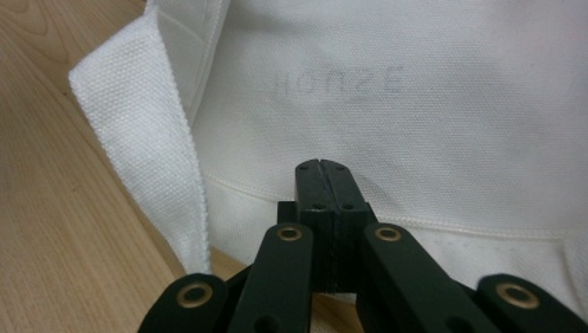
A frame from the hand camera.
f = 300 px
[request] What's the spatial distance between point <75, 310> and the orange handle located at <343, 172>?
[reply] There isn't an orange handle in this view.
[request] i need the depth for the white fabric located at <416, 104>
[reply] 0.105 metres.
